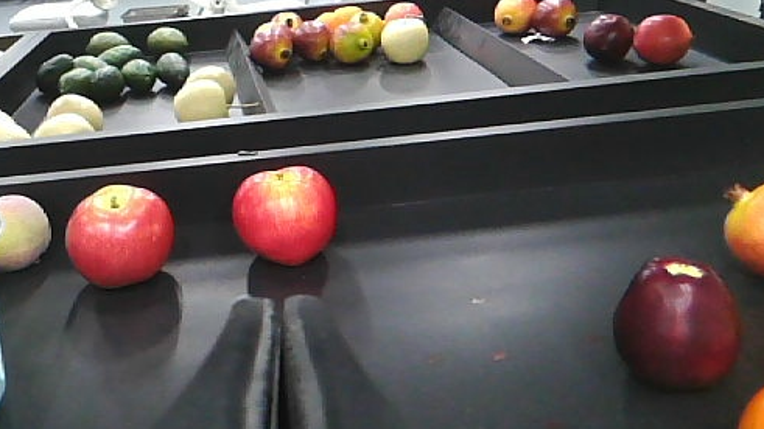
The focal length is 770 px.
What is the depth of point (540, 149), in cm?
82.6
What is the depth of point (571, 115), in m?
0.935
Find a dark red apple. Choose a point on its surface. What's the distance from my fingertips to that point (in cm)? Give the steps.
Where the fingertips would meet: pixel (276, 355), depth ≈ 12.0 cm
Dark red apple: pixel (676, 322), depth ≈ 48.9 cm
Ahead = object depth − fingertip depth = 48.9 − 12.0 = 36.9 cm
Right of the fingertips ≈ 25.2 cm
Down from the fingertips ≈ 7.0 cm
Distance = √(ahead² + right² + down²) = √(36.9² + 25.2² + 7.0²) = 45.2 cm
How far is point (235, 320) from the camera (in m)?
0.105
